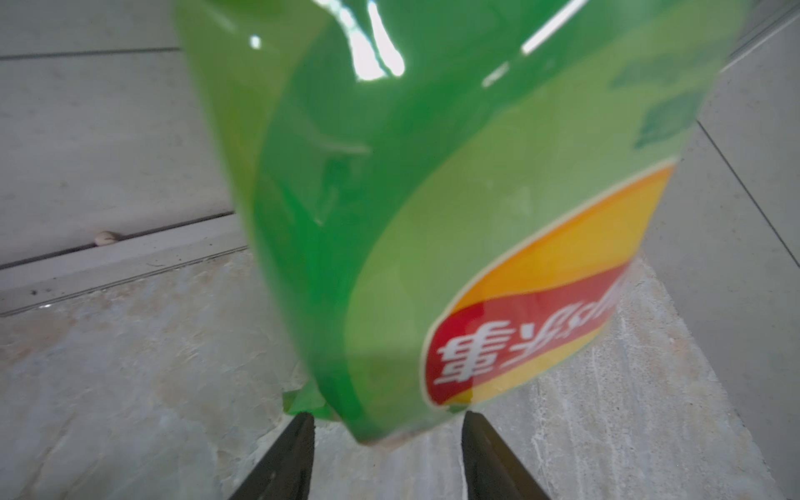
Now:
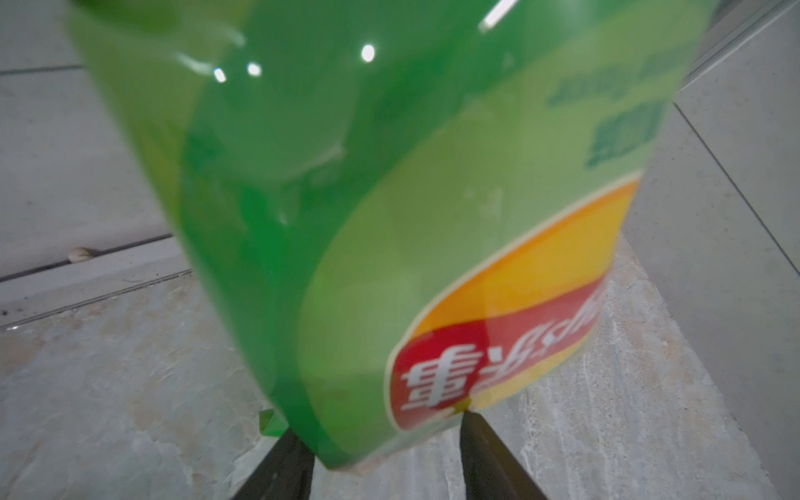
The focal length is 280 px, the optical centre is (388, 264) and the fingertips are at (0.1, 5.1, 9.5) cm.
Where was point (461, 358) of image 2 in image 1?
[494, 334]
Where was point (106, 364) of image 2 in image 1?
[134, 343]
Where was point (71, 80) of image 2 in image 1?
[117, 64]
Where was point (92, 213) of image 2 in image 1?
[121, 197]
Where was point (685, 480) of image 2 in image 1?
[689, 472]
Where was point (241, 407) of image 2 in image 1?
[264, 388]
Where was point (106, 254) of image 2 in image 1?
[130, 239]
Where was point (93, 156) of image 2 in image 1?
[128, 141]
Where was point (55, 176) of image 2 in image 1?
[90, 159]
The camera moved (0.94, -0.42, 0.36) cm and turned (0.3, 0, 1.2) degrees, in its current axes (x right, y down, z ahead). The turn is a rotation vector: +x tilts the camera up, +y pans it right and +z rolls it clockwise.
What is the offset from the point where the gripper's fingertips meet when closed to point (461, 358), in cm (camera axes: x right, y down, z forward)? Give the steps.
Match in image 1: (494, 334)
Lens distortion: small
With the camera's turn undone = (494, 334) rotated by (-0.3, 0, -1.2) degrees = (496, 333)
Parallax in x = 496 - 461 = 35 px
Pixels from centre = 496 - 388 = 108 px
Depth = (focal length * move right - pixels from centre * move ahead) / parallax = (280 * 0.94 - 108 * 0.36) / 35 = (263.2 - 38.88) / 35 = 224.32 / 35 = 6.4 cm
Right of the camera ≈ 1.7 cm
Down from the camera ≈ 2.0 cm
From the fingertips = (right, down, depth) - fingertips = (1.7, 2.0, 6.4) - (0.1, 5.1, 9.5) = (1.6, -3.1, -3.1) cm
Would the fingertips close on that exact spot? no
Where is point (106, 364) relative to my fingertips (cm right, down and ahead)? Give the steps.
Match in image 1: (134, 343)
Lens distortion: small
With the camera's turn undone = (134, 343) rotated by (-0.3, 0, -1.2) degrees = (135, 350)
Parallax in x = 135 - 106 = 29 px
Pixels from centre = 135 - 388 = -253 px
Depth = (focal length * move right - pixels from centre * move ahead) / parallax = (280 * 0.94 - (-253) * 0.36) / 29 = (263.2 - (-91.08)) / 29 = 354.28 / 29 = 12.2 cm
Right of the camera ≈ -12.3 cm
Down from the camera ≈ 4.1 cm
From the fingertips = (right, down, depth) - fingertips = (-12.3, 4.1, 12.2) - (0.1, 5.1, 9.5) = (-12.4, -1.0, 2.7) cm
Would the fingertips close on that exact spot? no
